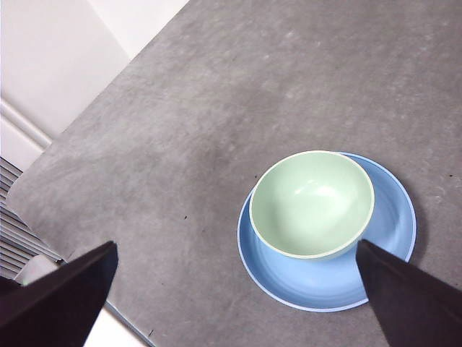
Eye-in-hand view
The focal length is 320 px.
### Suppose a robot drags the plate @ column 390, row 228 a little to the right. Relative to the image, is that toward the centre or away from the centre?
away from the centre

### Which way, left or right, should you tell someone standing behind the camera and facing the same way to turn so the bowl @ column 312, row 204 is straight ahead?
right

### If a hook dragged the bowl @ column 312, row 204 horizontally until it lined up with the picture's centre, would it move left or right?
left

